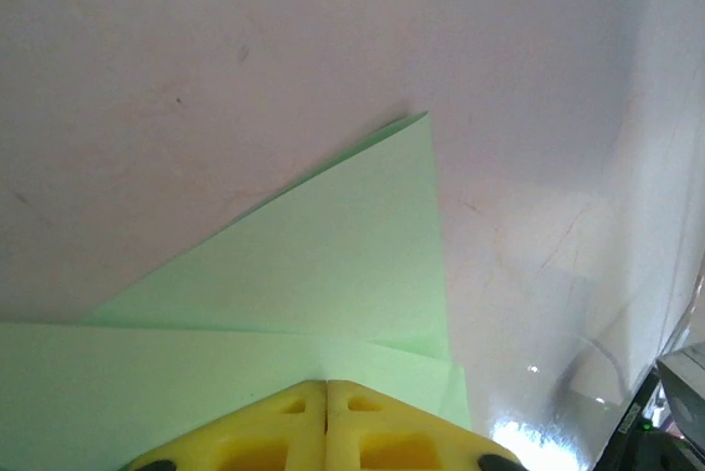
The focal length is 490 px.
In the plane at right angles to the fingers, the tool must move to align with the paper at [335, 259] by 0.1 inches right and 1.1 inches up.
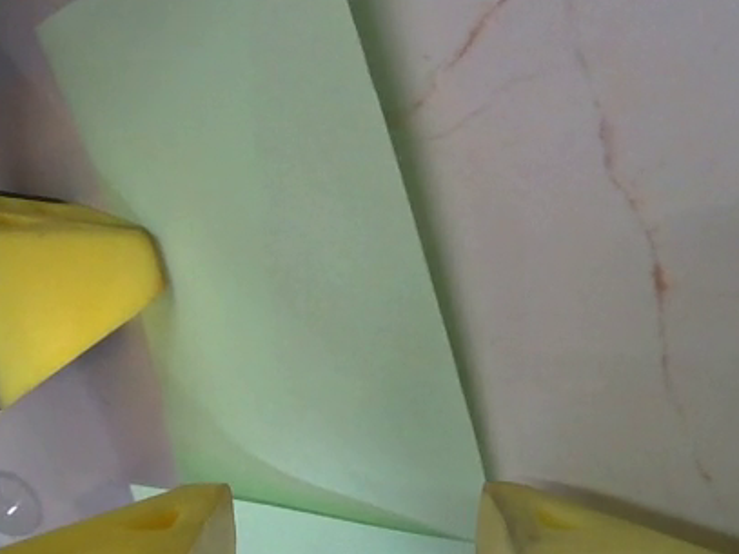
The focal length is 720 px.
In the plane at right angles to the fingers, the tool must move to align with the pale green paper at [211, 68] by 1.0 inches left and 1.9 inches up.
